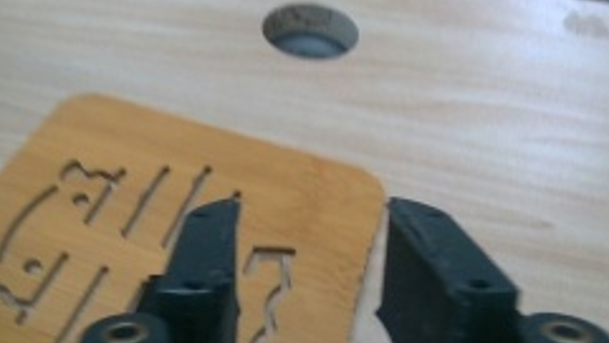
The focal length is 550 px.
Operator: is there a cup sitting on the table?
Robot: no, there's no cup
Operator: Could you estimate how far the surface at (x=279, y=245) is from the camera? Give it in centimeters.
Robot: 19.6 centimeters.
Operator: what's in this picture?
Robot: a flat wooden piece with cut-out shapes and rounded corners lies on a pale wood-grain surface with a round hole in it, with two dark gripper fingers in front.
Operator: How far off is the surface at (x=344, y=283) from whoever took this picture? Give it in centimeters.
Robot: 18.8 centimeters.
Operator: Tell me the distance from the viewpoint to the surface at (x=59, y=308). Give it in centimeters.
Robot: 17.0 centimeters.
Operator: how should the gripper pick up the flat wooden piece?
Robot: pinch it by an outer edge and lift it gently, since it's thin and has cut-outs.
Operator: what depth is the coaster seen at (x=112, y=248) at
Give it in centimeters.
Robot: 18.8 centimeters.
